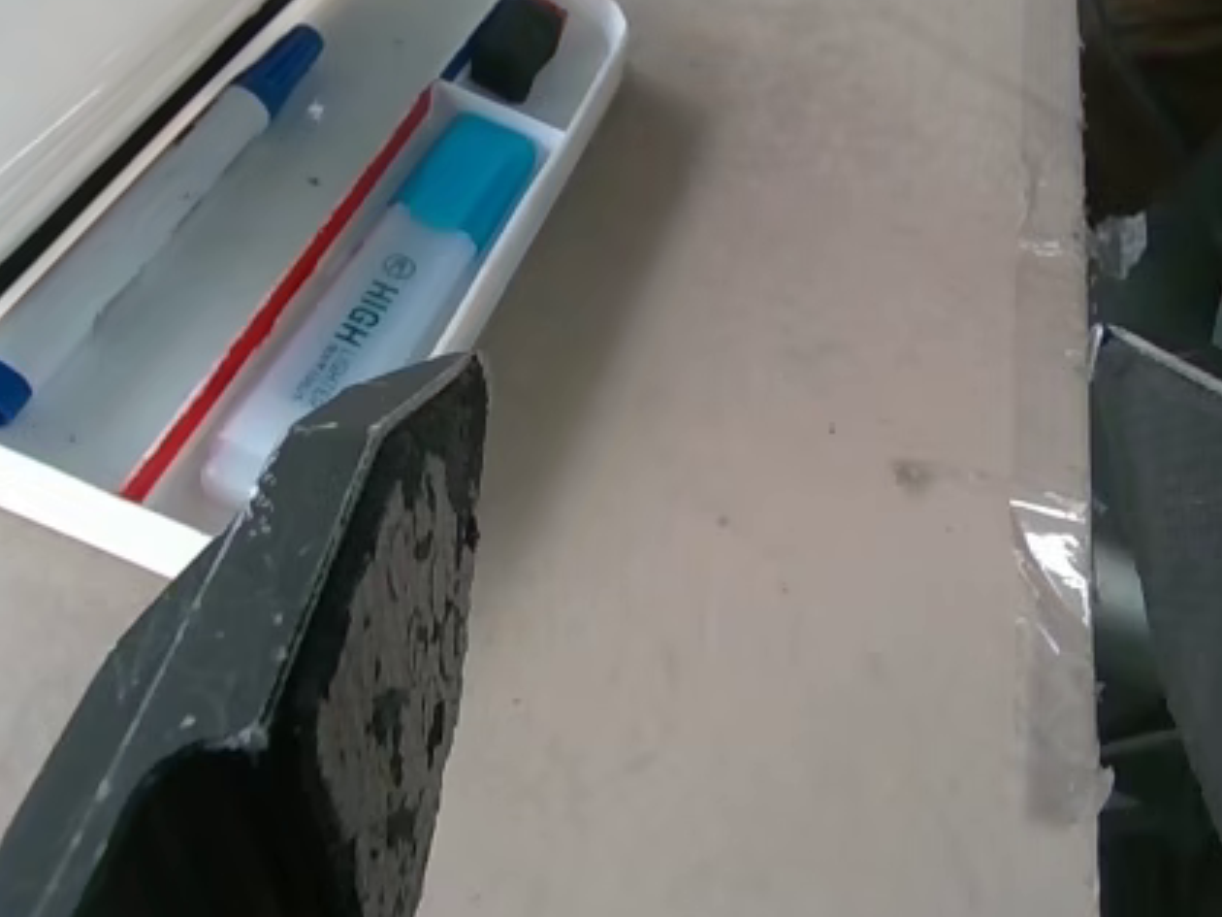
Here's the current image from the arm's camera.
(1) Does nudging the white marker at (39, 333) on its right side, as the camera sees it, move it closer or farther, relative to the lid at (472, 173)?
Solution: farther
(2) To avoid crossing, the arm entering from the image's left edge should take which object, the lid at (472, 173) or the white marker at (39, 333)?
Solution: the white marker
